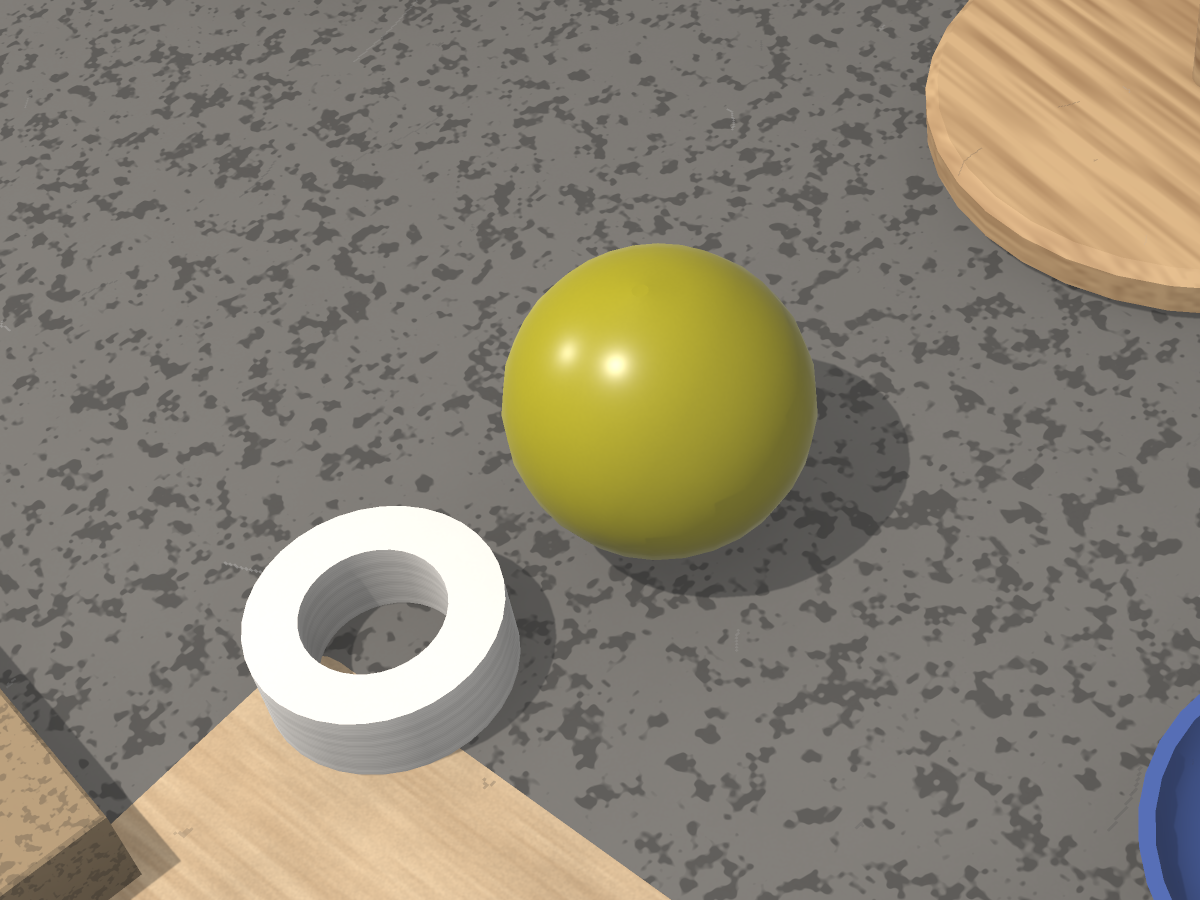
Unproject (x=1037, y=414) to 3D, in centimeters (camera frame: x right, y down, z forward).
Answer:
(9.9, -0.8, 45.9)

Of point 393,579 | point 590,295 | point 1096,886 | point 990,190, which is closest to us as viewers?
point 1096,886

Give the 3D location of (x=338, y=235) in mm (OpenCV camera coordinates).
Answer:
(-68, -56, 530)

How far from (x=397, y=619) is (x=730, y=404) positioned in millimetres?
95

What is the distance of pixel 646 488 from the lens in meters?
0.40

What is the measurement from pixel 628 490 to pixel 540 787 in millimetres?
63

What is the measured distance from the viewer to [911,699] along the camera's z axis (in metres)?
0.41

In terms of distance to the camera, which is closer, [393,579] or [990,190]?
[393,579]

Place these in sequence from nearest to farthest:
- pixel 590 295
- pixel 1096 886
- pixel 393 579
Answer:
pixel 1096 886, pixel 590 295, pixel 393 579

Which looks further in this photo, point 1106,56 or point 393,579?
point 1106,56

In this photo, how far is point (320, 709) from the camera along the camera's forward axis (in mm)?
409

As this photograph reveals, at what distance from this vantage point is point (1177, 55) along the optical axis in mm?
510

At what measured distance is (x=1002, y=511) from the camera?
1.451ft

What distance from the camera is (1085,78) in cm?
50.9

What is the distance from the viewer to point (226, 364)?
1.656 feet

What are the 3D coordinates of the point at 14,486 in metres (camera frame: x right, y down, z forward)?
(-0.140, 0.009, 0.487)

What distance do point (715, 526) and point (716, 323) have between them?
0.04 metres

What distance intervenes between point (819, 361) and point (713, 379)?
0.08 meters

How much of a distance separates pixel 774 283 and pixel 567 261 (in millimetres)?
53

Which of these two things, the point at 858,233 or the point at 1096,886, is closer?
the point at 1096,886

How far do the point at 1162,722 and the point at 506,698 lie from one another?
13.3 centimetres

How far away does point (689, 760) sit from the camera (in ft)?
1.35

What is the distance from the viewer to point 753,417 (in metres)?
0.40
